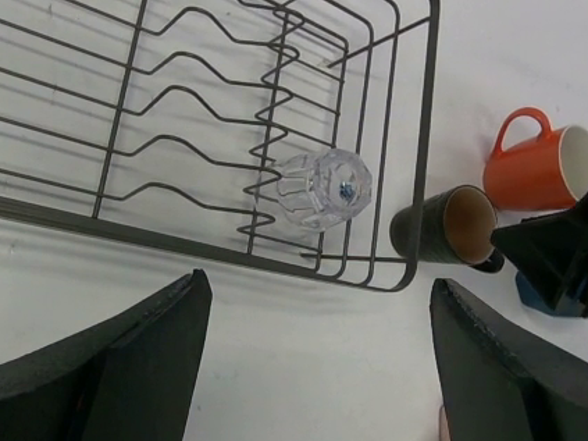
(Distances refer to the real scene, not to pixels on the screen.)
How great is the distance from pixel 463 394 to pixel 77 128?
33.6 centimetres

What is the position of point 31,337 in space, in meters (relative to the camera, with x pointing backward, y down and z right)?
(-0.346, 0.072, -0.161)

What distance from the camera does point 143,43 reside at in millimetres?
408

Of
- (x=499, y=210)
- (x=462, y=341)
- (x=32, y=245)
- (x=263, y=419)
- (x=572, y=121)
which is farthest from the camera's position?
(x=572, y=121)

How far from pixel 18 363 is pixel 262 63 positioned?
1.307ft

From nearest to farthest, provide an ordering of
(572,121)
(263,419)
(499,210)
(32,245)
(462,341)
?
(462,341) → (32,245) → (263,419) → (499,210) → (572,121)

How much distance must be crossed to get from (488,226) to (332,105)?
17.6 centimetres

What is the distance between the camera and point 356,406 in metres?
0.462

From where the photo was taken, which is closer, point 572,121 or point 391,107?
point 391,107

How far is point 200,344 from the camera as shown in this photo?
144mm

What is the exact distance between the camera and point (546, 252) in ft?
1.180

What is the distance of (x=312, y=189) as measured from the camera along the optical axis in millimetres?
361

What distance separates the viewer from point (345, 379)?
1.509 feet

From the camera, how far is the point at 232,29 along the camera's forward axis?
17.63 inches

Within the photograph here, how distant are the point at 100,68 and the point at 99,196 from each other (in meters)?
0.091

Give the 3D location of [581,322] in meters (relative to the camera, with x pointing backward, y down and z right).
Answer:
(-0.647, 0.127, 0.359)

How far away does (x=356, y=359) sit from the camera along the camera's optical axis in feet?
1.536

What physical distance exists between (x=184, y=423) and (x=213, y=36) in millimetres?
363

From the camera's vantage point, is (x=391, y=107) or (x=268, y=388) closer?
(x=268, y=388)

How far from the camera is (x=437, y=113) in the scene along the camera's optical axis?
561mm

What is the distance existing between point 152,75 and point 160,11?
52mm

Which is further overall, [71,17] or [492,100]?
[492,100]

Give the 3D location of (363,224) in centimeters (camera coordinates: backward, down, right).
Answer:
(-49.2, 0.4, 6.4)
